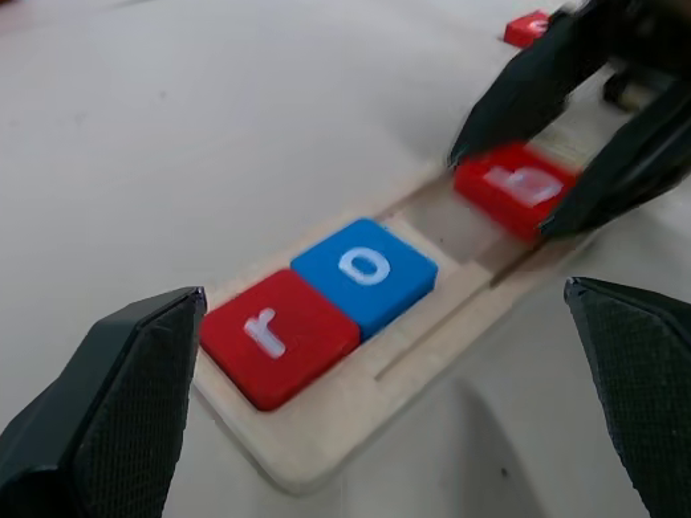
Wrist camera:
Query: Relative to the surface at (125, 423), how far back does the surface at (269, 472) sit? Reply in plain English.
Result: The camera's distance to the surface at (269, 472) is greater than its distance to the surface at (125, 423) by 0.044 metres.
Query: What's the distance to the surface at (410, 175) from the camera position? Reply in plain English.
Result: From the viewpoint of this photo, the surface at (410, 175) is 0.190 metres away.
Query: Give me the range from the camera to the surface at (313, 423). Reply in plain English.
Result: The surface at (313, 423) lies at roughly 0.118 metres from the camera.
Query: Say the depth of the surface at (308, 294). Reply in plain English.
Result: In this image, the depth of the surface at (308, 294) is roughly 0.137 metres.
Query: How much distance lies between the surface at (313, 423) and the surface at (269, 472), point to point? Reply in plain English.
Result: The straight-line distance between the surface at (313, 423) and the surface at (269, 472) is 0.014 metres.
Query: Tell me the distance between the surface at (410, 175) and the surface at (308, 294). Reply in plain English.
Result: The surface at (308, 294) lies at a distance from the surface at (410, 175) of about 0.074 metres.
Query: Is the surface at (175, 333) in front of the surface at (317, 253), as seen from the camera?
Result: Yes.
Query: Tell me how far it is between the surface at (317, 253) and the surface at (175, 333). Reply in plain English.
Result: Measured in 3D, the distance from the surface at (317, 253) to the surface at (175, 333) is 0.066 metres.
